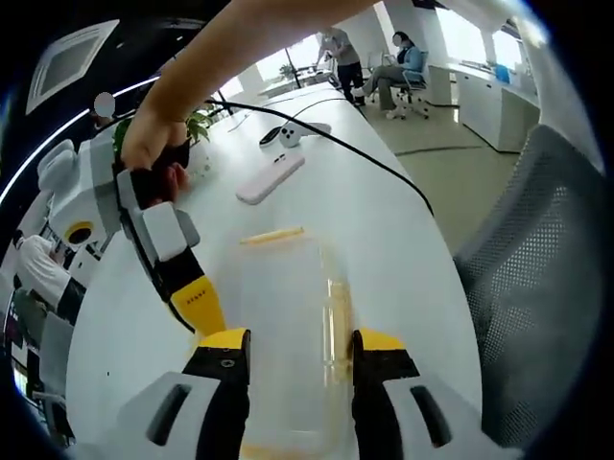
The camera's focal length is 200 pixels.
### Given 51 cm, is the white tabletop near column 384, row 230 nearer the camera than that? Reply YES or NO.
YES

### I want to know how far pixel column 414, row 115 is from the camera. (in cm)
around 210.7 cm

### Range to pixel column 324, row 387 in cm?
around 14.2 cm

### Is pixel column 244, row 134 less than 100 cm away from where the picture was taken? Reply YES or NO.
YES

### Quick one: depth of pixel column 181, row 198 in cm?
around 52.7 cm

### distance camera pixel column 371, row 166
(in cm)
around 32.3 cm

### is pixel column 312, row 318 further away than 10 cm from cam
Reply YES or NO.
YES

